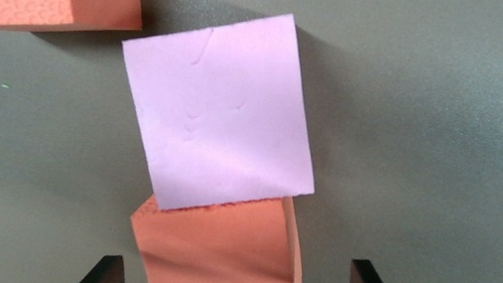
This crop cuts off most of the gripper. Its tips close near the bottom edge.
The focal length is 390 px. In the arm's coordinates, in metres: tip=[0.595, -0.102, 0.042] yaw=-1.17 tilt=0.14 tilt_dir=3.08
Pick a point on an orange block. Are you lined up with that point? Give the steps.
Orange block: at (222, 263)
Going straight down, the gripper lands at: (237, 278)
Error right in the image ≈ -0.004 m
Error up in the image ≈ 0.015 m
Image right, in the arm's axes = (cos(yaw), sin(yaw)) = (cos(-1.17), sin(-1.17)) = (0.390, -0.921)
Image up, in the arm's axes = (-sin(yaw), cos(yaw)) = (0.921, 0.390)
Move = error right × image right + error up × image up = -0.004 × (0.390, -0.921) + 0.015 × (0.921, 0.390) = (0.012, 0.010) m
Target = tip + move = (0.595, -0.102) + (0.012, 0.010) = (0.607, -0.092) m
Length of the move = √(0.012² + 0.010²) = 0.016 m
Lined up (within 0.02 m)? 0.016 < 0.02, so yes
